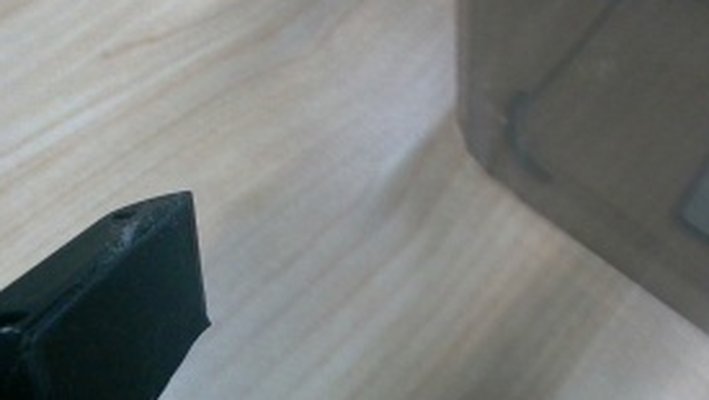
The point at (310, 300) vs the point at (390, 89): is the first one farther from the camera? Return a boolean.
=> False
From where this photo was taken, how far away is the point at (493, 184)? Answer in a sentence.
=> Measured from the camera, the point at (493, 184) is 164 mm away.
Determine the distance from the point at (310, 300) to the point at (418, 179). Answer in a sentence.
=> The point at (310, 300) and the point at (418, 179) sit about 47 mm from each other.
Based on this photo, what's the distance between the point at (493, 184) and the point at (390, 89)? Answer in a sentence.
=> A straight line from the point at (493, 184) to the point at (390, 89) would be 47 mm long.
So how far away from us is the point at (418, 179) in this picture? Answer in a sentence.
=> Seen from the camera, the point at (418, 179) lies at a depth of 167 mm.
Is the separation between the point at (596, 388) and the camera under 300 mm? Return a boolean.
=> True
